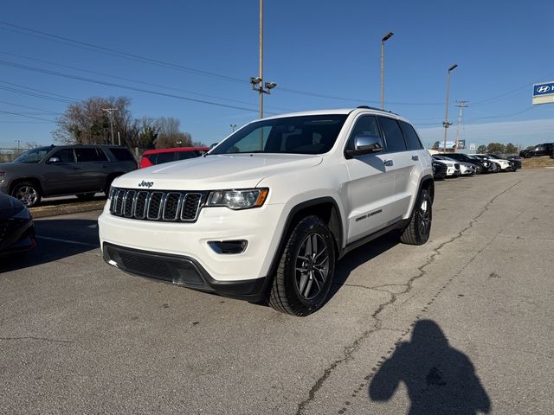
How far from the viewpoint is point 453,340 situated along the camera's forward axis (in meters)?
3.06

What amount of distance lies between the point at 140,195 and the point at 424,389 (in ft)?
8.19

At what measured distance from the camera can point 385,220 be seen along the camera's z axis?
482 centimetres

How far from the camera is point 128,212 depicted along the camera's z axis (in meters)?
3.42

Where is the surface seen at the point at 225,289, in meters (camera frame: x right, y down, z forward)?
(-0.37, 0.59, 2.96)

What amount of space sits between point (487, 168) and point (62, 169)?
28152 mm

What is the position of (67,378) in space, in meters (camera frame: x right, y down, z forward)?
(-1.35, 1.10, 2.62)

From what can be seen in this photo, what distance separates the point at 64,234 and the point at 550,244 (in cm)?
803

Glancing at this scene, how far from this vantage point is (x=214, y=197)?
2971 mm

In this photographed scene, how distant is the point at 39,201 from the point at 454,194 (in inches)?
520

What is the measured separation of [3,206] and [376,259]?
471 centimetres

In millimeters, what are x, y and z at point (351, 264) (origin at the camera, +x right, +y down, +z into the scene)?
(933, 717, 5070)

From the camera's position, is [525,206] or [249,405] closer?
[249,405]

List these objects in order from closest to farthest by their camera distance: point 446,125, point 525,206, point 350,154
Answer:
point 350,154
point 525,206
point 446,125

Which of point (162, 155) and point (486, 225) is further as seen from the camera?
point (162, 155)

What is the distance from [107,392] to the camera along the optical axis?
246cm

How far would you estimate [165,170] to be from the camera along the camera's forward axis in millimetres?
3506

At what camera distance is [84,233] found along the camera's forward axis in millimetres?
7469

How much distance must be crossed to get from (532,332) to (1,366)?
390 centimetres

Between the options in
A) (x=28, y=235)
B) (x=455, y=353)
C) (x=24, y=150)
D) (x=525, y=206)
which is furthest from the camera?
(x=24, y=150)

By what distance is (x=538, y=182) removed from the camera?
18.2 m

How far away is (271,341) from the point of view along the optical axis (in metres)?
3.06

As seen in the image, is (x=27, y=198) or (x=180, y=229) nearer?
(x=180, y=229)
